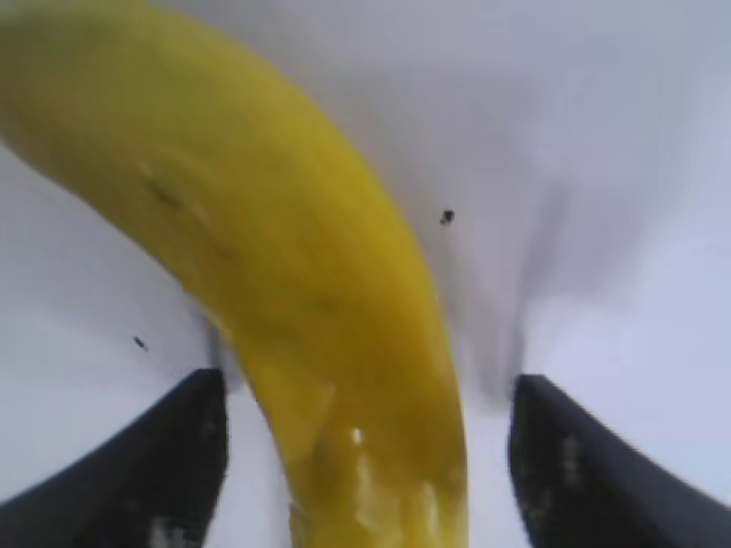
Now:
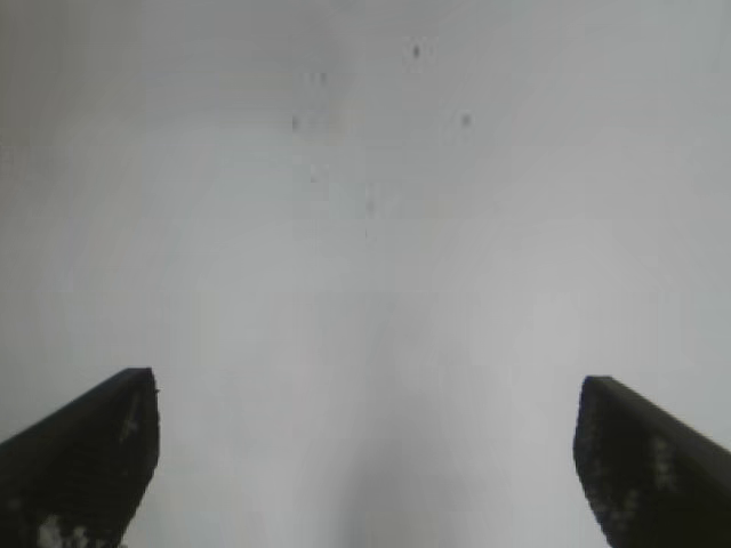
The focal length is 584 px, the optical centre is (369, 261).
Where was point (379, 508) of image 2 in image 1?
out of view
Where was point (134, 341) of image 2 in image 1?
out of view
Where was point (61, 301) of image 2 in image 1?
out of view
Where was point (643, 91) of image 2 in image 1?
out of view
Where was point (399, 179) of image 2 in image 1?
out of view
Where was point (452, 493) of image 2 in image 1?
out of view
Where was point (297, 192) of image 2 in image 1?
out of view
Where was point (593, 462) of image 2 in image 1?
on the gripper
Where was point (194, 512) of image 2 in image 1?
out of view
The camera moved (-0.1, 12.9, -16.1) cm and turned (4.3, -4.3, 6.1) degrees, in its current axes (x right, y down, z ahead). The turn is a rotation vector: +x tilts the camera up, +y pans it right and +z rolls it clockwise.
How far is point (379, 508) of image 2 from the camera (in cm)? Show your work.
Match in image 1: out of view, so can't triangulate
Estimated depth ≈ 34.1 cm
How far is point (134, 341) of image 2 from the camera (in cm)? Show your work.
Match in image 1: out of view, so can't triangulate
Estimated depth ≈ 32.3 cm
